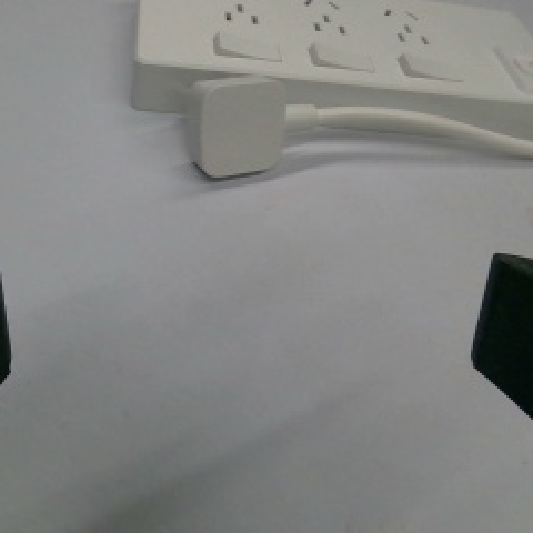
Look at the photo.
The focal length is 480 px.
the plug real width (m) = 0.037
depth to the plug (m) = 0.177
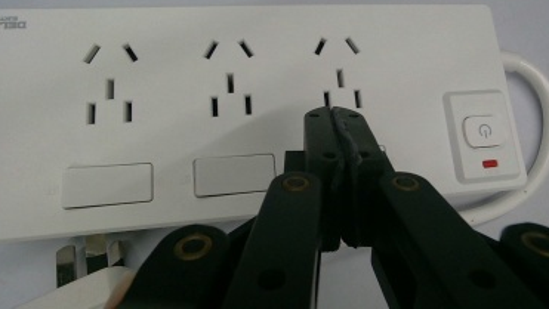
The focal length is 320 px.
the power switch at <484, 133> real width (m) = 0.013
depth to the power switch at <484, 133> (m) = 0.129
